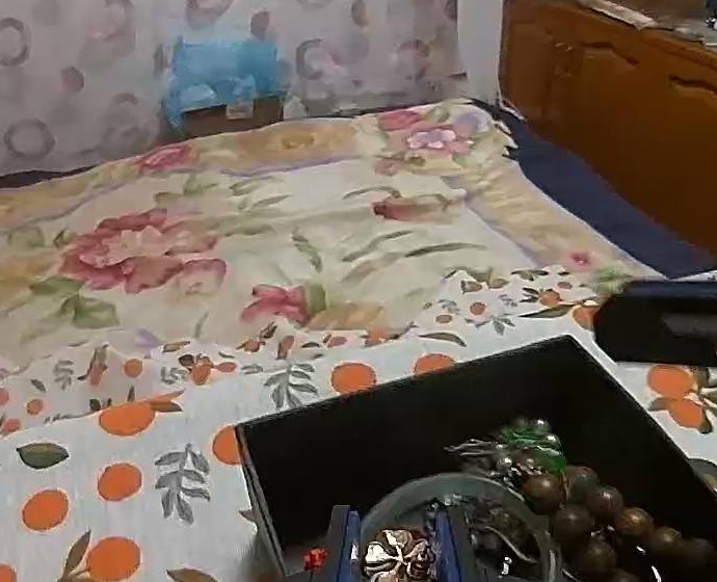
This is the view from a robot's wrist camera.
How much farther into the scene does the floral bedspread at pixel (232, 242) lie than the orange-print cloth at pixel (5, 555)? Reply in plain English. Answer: About 777 mm further away.
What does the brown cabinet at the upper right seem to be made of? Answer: It seems to be made of wood.
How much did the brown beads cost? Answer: I can't tell from the photo.
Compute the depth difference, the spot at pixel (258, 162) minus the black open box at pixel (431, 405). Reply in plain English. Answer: Just about 1019 mm.
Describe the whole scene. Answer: An open black box holding brown beads and other jewelry sits on a white cloth printed with orange fruit and leaves. Behind it is a floral bed cover, with a patterned curtain at the back and a brown cabinet to the right. Parts of a gripper show at the bottom of the view.
